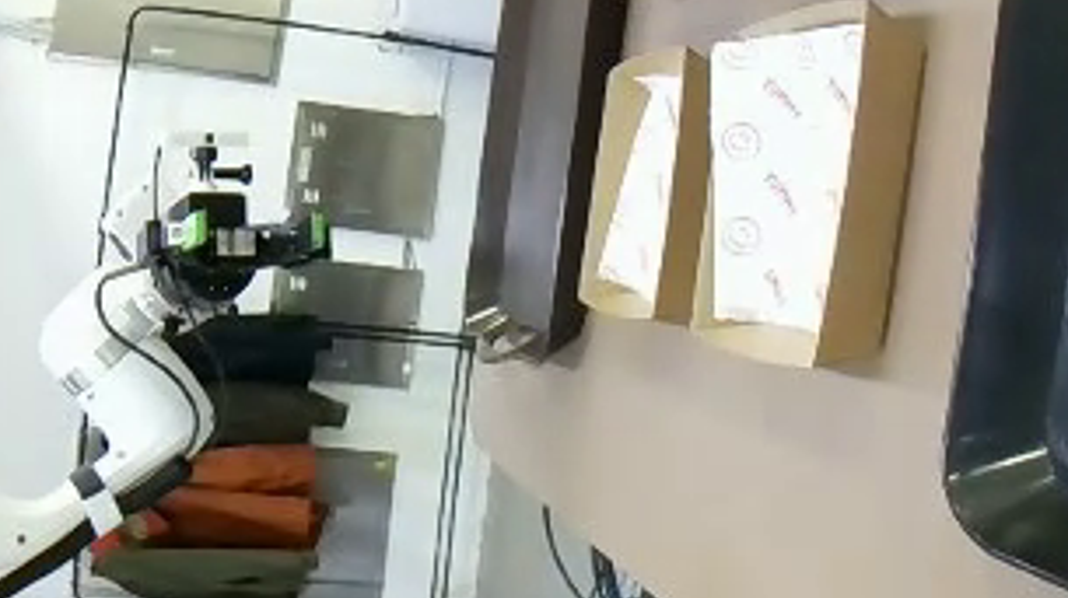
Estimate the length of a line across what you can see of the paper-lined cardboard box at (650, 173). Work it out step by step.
Actual span ≈ 15.3 cm
Edge pixels: (634, 319), (664, 52)
Span in pixels = √((664 - 634)² + (319 - 52)²) = 269 px
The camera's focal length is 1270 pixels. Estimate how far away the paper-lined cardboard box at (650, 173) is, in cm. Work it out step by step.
Distance = focal length · actual span / span in pixels = 1270 · 15.3 / 269 = 72.2 cm
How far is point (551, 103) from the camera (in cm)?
98.1
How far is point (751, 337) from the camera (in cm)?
56.1
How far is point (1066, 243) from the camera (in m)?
0.38
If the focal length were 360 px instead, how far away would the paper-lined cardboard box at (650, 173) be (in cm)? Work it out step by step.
Distance = focal length · actual span / span in pixels = 360 · 15.3 / 269 = 20.5 cm
